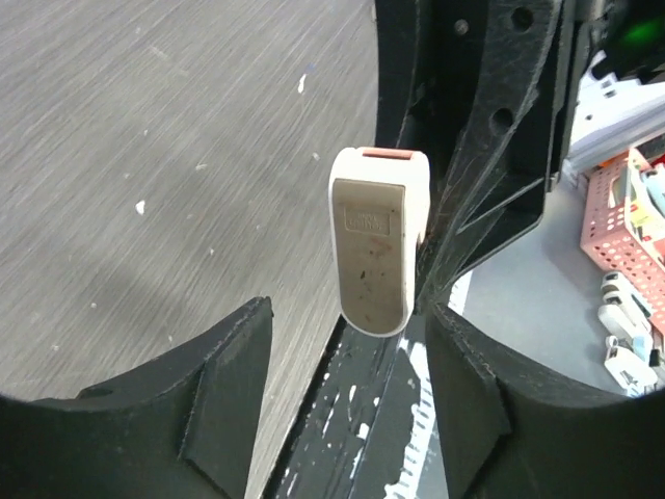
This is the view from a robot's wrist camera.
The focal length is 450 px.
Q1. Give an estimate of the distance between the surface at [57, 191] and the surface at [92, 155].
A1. Straight line: 1.6 inches.

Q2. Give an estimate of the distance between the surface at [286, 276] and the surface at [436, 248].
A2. Straight line: 9.8 inches.

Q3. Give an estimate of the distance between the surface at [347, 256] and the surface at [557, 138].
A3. Straight line: 4.4 inches.

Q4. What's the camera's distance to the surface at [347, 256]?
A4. I'd estimate 5.9 inches.

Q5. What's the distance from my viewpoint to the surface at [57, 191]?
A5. I'd say 12.9 inches.

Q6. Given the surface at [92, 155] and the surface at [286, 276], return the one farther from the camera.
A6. It's the surface at [286, 276].

